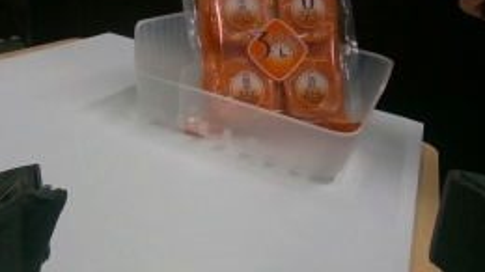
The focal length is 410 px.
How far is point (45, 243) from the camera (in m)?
0.09
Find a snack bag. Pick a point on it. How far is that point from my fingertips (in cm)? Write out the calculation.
Where the fingertips would meet: at (237, 176), depth ~ 11.2 cm
Snack bag: at (269, 12), depth ~ 38.5 cm
Ahead = object depth - fingertip depth = 38.5 - 11.2 = 27.3 cm
Right of the fingertips ~ 5.5 cm
Down from the fingertips ~ -15.3 cm
Distance = sqrt(ahead**2 + right**2 + down**2) = sqrt(27.3**2 + 5.5**2 + (-15.3)**2) = 31.8 cm
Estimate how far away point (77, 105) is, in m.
0.43
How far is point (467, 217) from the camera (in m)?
0.08
